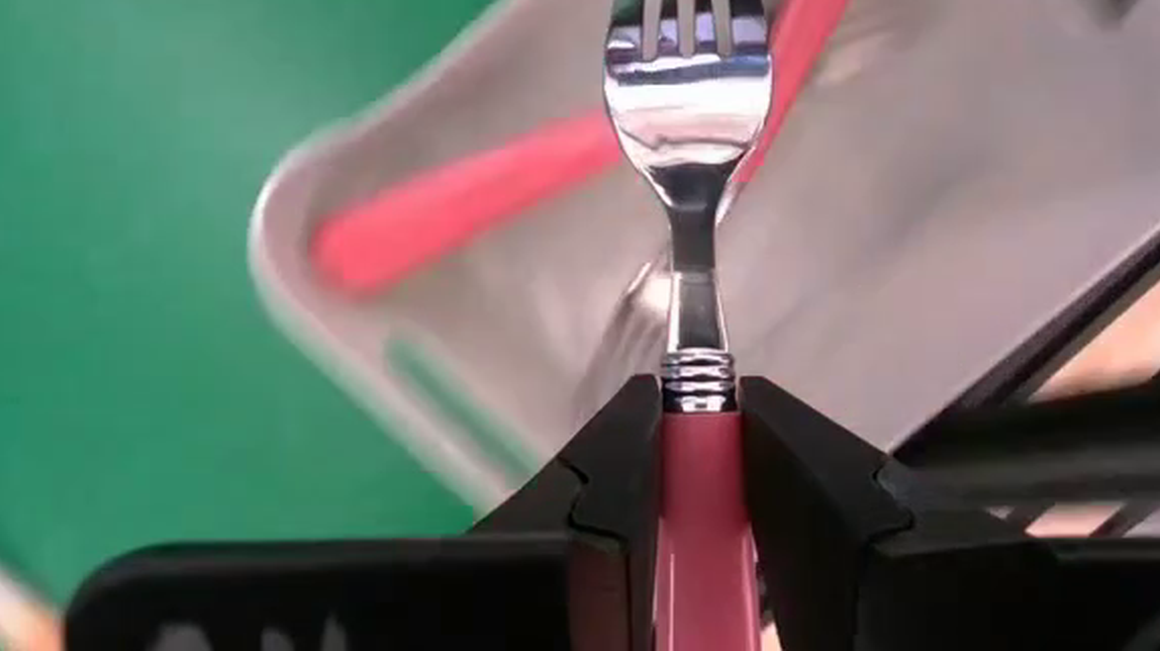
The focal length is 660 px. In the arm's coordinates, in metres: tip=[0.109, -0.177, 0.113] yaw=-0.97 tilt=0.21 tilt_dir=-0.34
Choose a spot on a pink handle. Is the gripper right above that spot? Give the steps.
Pink handle: at (708, 603)
Where the gripper would land: (701, 407)
Error right in the image ≈ -0.006 m
Error up in the image ≈ -0.015 m
Image right, in the arm's axes = (cos(yaw), sin(yaw)) = (cos(-0.97), sin(-0.97)) = (0.565, -0.825)
Image up, in the arm's axes = (-sin(yaw), cos(yaw)) = (0.825, 0.565)
Move = error right · image right + error up · image up = -0.006 · (0.565, -0.825) + (-0.015) · (0.825, 0.565) = (-0.016, -0.004) m
New position = tip + move = (0.109, -0.177) + (-0.016, -0.004) = (0.093, -0.181) m
Distance to move = √((-0.016)² + (-0.004)²) = 0.016 m
Lined up (within 0.02 m)? 0.016 < 0.02, so yes
